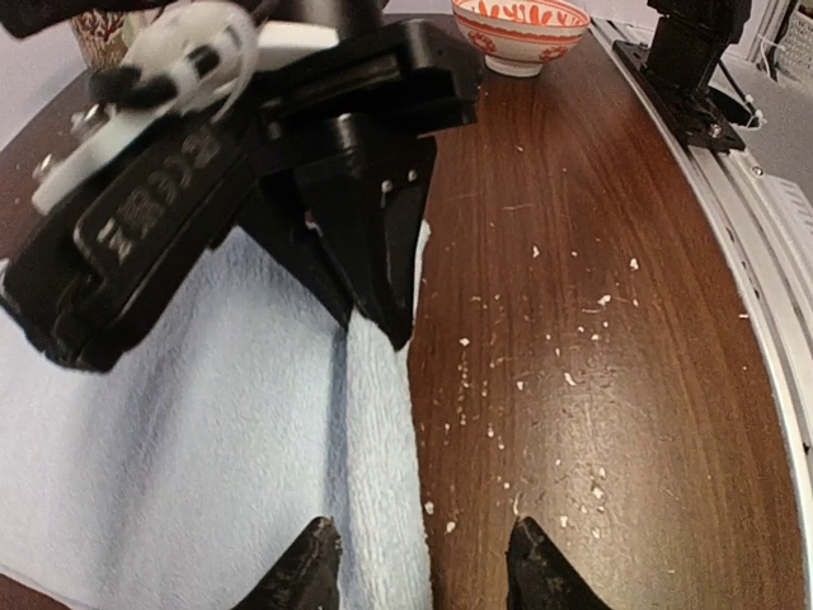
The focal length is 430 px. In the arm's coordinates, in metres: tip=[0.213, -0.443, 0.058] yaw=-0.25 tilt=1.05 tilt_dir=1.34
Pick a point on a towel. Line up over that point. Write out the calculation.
Towel: pixel (161, 477)
Going straight down, the gripper lands at: (423, 545)
Gap right in the picture ≈ -0.103 m
Gap up in the picture ≈ 0.019 m
Picture right, in the arm's axes = (cos(yaw), sin(yaw)) = (cos(-0.25), sin(-0.25)) = (0.969, -0.247)
Picture up, in the arm's axes = (-sin(yaw), cos(yaw)) = (0.247, 0.969)
Move = gap right · picture right + gap up · picture up = -0.103 · (0.969, -0.247) + 0.019 · (0.247, 0.969) = (-0.095, 0.044) m
Goal = tip + move = (0.213, -0.443) + (-0.095, 0.044) = (0.118, -0.399) m
Length of the move = √((-0.095)² + 0.044²) = 0.105 m
Lined up before moving (within 0.02 m)? 0.105 ≥ 0.02, so no
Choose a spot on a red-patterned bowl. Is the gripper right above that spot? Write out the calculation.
Red-patterned bowl: pixel (521, 34)
Going straight down, the gripper lands at: (423, 545)
Gap right in the picture ≈ 0.074 m
Gap up in the picture ≈ 0.306 m
Picture right, in the arm's axes = (cos(yaw), sin(yaw)) = (cos(-0.25), sin(-0.25)) = (0.969, -0.247)
Picture up, in the arm's axes = (-sin(yaw), cos(yaw)) = (0.247, 0.969)
Move = gap right · picture right + gap up · picture up = 0.074 · (0.969, -0.247) + 0.306 · (0.247, 0.969) = (0.147, 0.278) m
Goal = tip + move = (0.213, -0.443) + (0.147, 0.278) = (0.360, -0.165) m
Length of the move = √(0.147² + 0.278²) = 0.314 m
Lined up (within 0.02 m)? 0.314 ≥ 0.02, so no
